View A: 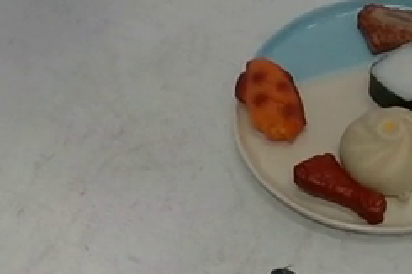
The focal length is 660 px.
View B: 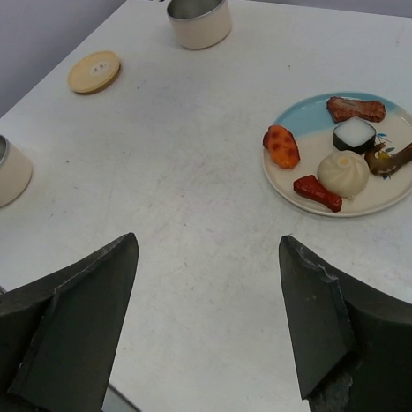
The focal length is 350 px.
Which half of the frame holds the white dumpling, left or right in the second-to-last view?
right
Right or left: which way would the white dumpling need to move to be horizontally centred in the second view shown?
left
